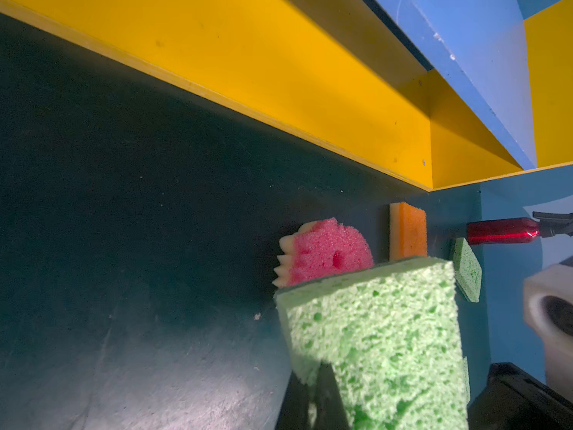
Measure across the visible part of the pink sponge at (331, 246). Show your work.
Real size ≈ 8.5 cm
Opposite edges: (278, 258), (364, 239)
Apparent size = √((364 − 278)² + (258 − 239)²) = 88 px
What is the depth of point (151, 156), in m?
0.170
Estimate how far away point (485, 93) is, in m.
0.197
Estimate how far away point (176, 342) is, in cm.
17.2
